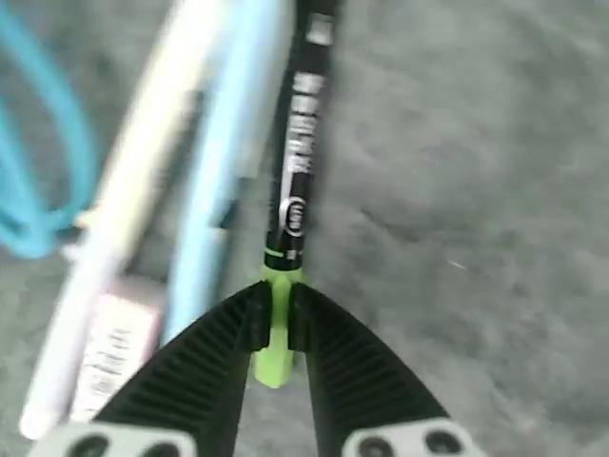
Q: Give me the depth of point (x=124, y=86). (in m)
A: 0.108 m
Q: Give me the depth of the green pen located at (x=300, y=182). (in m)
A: 0.111 m
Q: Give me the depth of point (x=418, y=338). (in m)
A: 0.132 m
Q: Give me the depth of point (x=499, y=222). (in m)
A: 0.120 m
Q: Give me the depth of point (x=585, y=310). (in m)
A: 0.129 m
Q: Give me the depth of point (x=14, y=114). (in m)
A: 0.110 m
